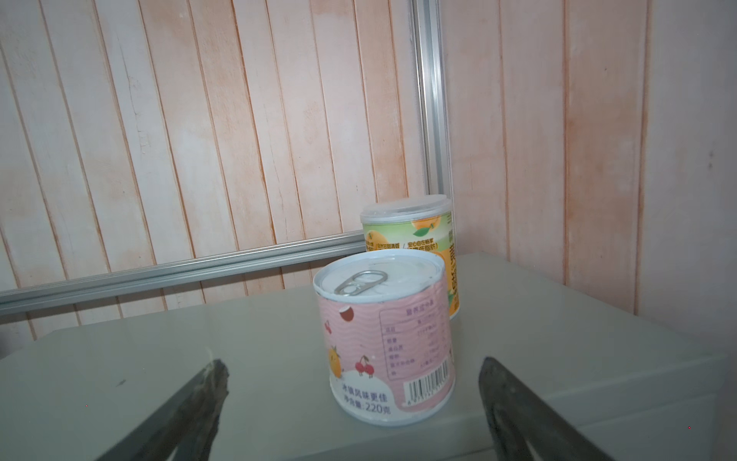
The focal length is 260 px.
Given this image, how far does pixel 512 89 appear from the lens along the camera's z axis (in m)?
0.27

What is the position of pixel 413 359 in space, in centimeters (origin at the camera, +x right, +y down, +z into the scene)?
(2.9, 5.8, 11.9)

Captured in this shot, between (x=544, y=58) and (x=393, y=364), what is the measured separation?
27.9 cm

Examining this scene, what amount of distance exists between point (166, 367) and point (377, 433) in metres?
0.18

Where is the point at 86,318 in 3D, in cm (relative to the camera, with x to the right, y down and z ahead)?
(-45.2, 14.9, 44.1)

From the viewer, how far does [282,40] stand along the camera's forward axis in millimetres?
407

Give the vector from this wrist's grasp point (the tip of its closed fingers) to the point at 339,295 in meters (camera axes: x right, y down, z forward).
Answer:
(-0.005, -0.020, 0.026)

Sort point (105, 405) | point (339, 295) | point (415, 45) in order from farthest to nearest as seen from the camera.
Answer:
point (415, 45) → point (105, 405) → point (339, 295)

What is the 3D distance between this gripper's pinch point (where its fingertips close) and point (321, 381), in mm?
78

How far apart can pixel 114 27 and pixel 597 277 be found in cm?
67.9

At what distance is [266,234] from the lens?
1.473 ft

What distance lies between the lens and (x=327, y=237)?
43.7 cm

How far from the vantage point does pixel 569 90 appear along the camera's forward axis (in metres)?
0.21

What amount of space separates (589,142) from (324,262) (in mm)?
371

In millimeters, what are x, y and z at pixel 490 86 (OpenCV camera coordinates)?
(166, -154, 303)

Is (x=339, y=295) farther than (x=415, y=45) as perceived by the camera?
No

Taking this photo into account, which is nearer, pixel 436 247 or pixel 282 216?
pixel 436 247

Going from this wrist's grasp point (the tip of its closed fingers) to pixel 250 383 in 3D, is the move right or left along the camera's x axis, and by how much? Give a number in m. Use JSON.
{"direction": "left", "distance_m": 0.064}

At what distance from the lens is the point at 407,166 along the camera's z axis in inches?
17.43

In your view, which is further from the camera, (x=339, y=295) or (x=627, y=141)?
(x=627, y=141)

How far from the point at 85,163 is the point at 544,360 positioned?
0.62m

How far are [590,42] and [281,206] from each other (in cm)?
40.4

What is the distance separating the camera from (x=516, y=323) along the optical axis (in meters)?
0.19

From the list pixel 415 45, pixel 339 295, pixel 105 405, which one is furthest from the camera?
pixel 415 45

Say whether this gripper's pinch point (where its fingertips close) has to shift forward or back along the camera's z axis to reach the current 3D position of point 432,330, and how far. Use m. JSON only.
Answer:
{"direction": "forward", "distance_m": 0.028}

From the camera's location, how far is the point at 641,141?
173mm

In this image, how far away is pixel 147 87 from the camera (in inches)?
16.02
